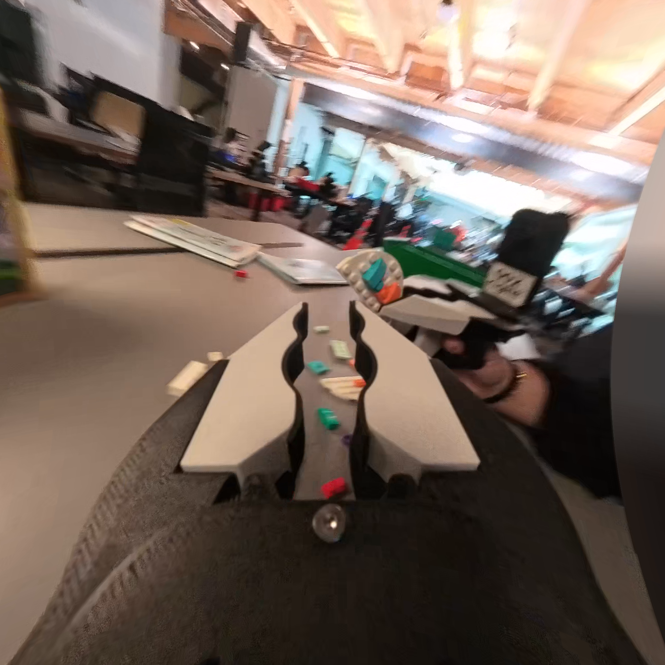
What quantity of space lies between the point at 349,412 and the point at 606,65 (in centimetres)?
609.7

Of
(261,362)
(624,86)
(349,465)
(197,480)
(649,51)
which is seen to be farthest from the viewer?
(624,86)

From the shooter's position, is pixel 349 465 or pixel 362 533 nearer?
pixel 362 533

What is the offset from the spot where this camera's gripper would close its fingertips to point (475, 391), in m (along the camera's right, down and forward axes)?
(0.136, 0.071, 0.114)

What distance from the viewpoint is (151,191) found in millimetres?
1790

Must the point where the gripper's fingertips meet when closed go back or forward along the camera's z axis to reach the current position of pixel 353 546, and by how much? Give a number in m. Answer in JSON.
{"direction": "back", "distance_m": 0.105}

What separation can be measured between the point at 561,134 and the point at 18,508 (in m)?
6.640

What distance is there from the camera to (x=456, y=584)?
0.043m

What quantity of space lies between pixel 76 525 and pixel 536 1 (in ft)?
17.914

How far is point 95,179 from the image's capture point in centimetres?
355.5

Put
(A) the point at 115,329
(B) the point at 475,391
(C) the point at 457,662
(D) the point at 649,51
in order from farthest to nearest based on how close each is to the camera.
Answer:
(D) the point at 649,51, (B) the point at 475,391, (A) the point at 115,329, (C) the point at 457,662

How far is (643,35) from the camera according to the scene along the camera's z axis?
10.072 feet

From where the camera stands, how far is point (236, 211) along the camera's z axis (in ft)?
16.000

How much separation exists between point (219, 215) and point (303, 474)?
472.1 centimetres

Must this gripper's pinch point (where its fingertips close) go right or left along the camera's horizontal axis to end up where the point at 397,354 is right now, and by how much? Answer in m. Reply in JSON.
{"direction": "right", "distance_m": 0.022}

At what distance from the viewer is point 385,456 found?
0.069m

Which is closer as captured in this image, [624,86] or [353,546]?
[353,546]

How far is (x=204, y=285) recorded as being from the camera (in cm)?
35.4

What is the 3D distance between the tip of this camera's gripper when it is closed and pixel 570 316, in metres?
5.341

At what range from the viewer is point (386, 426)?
0.237ft

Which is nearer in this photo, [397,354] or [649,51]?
[397,354]

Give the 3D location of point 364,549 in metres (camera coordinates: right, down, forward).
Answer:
(0.005, 0.036, 0.047)

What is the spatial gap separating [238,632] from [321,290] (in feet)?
1.520

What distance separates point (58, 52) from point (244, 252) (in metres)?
7.179

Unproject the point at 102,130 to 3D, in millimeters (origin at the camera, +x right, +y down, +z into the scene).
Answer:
(-2407, -2107, 2913)

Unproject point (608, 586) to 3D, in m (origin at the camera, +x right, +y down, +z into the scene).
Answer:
(0.177, 0.163, 0.179)

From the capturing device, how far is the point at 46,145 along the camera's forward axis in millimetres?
1737
